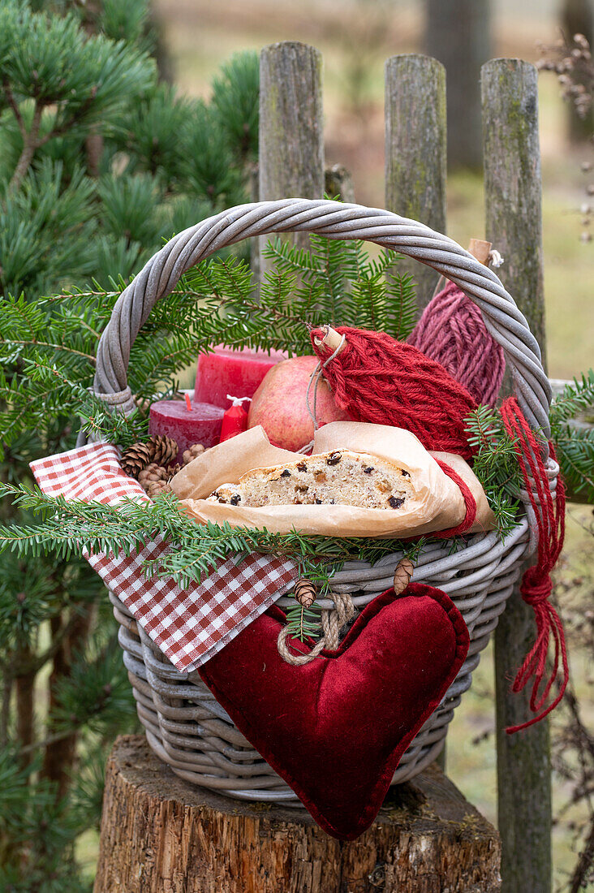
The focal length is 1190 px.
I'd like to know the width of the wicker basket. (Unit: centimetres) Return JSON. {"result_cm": 34.3}
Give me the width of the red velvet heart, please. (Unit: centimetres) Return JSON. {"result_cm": 16.9}
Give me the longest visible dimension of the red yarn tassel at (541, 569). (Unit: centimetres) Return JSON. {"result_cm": 24.2}
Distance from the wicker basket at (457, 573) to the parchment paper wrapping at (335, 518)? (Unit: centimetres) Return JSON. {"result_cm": 14.0}
